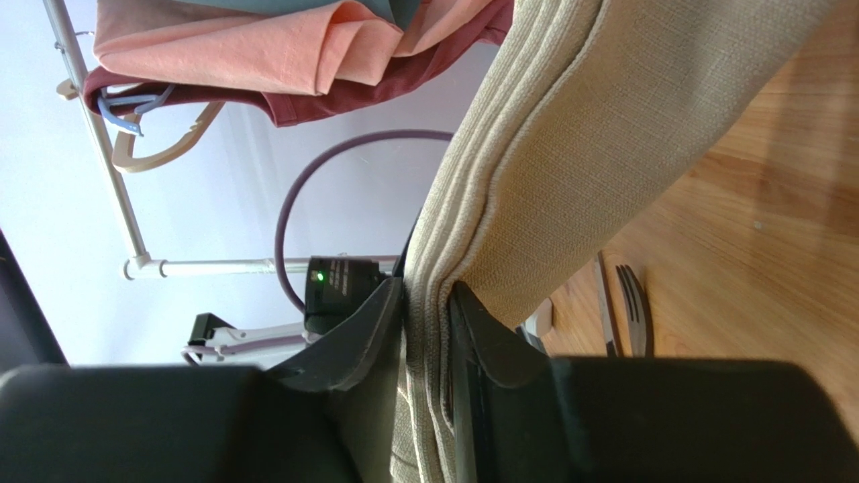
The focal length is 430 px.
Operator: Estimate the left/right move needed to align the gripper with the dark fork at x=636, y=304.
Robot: Around 12.6 centimeters right.
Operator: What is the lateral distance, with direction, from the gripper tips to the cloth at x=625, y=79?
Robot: 5.7 centimeters right.
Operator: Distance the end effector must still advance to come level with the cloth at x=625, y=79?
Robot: I'd say 3.0 centimeters.
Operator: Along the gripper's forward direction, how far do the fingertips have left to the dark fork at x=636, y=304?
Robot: About 5.1 centimeters.
